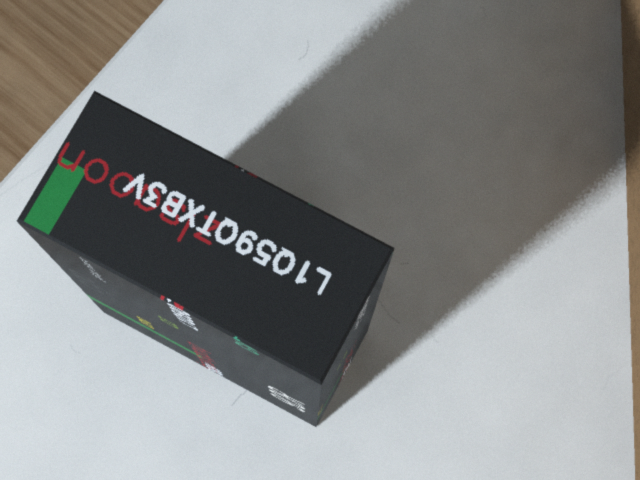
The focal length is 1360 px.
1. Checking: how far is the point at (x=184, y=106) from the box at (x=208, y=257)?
6.9 inches.
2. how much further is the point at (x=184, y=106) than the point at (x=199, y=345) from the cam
3.8 inches.
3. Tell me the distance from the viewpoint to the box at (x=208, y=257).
13.2 inches.
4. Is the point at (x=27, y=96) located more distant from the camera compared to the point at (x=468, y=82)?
Yes.
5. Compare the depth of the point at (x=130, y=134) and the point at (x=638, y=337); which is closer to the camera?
The point at (x=130, y=134).
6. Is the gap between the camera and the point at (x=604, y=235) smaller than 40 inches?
Yes.
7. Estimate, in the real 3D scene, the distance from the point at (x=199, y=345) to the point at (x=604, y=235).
6.6 inches.
